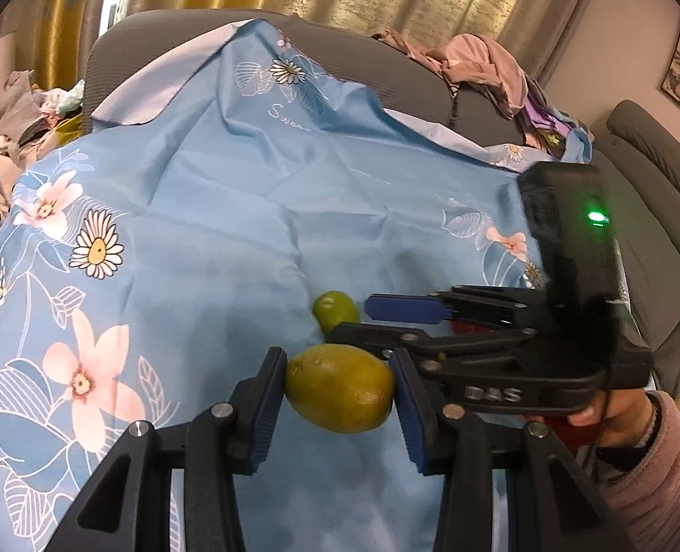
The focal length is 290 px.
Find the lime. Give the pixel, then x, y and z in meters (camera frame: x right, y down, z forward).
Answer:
[336, 306], at (-0.003, 0.021, 0.195)

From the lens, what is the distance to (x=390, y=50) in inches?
18.51

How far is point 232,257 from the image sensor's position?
0.642ft

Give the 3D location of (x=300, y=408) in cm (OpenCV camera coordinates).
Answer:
(-1.5, 5.0, 10.1)

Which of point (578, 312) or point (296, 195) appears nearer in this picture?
point (578, 312)

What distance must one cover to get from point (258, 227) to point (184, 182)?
10.6cm

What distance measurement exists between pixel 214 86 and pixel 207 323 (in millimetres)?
379

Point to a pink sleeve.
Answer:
(649, 470)

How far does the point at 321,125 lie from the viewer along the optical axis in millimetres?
470

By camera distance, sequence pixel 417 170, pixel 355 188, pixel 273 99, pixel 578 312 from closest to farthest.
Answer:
pixel 578 312 → pixel 355 188 → pixel 273 99 → pixel 417 170

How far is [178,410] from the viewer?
138mm

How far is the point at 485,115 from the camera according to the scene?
1.890 ft

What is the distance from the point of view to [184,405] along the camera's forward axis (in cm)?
14.2

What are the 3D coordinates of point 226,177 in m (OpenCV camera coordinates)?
(-0.121, -0.106, 0.281)

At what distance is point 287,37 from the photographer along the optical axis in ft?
1.189

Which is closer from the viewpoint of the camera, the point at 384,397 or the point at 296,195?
the point at 384,397

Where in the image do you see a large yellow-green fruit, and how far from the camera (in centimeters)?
[338, 389], 9.3 centimeters

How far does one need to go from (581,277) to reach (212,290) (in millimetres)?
209

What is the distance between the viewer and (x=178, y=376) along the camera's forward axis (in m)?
0.150

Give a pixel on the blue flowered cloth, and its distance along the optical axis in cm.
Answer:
(199, 238), 19.8 cm

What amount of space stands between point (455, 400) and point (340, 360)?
47mm
